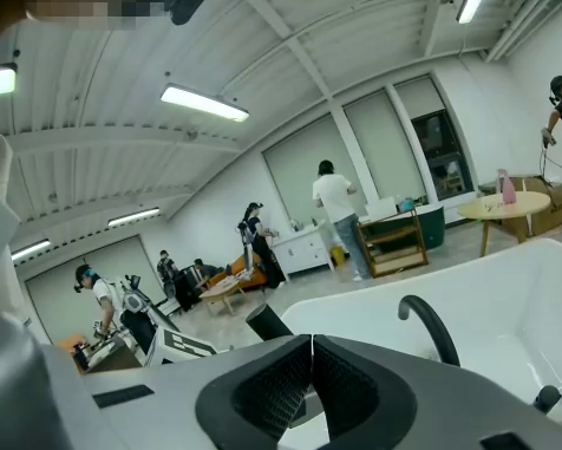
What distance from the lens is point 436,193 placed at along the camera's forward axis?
7.192 ft

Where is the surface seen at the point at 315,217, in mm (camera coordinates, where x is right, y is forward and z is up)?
(628, 3240, 136)

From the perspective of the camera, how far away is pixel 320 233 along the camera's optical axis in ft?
9.01

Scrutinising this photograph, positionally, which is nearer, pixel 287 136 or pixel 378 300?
pixel 378 300

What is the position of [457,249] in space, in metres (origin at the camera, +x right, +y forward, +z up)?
(2.047, 1.470, -0.237)

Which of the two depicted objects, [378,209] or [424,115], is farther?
[424,115]

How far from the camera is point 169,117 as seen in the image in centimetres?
202.7

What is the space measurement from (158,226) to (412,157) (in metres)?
6.34

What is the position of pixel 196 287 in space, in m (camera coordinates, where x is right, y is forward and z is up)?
(-2.098, 4.144, -1.460)

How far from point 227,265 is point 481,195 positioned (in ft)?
17.41

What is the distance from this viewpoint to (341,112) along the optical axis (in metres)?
2.68

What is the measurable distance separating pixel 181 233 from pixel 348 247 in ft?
15.75

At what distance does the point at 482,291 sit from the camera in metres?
0.46

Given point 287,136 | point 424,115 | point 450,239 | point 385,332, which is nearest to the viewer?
point 385,332

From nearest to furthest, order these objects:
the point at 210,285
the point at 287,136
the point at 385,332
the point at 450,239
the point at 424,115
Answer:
the point at 385,332, the point at 450,239, the point at 424,115, the point at 287,136, the point at 210,285

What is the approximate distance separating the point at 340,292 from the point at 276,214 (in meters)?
2.05

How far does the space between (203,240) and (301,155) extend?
3.23 meters

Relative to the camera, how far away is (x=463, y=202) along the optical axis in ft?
6.39

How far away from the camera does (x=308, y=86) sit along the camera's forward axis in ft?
7.97

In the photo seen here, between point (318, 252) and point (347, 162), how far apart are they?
160.5 centimetres

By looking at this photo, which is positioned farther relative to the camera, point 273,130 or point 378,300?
point 273,130

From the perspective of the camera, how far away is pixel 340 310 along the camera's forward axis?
2.762 feet

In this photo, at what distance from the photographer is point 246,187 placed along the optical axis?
3765mm
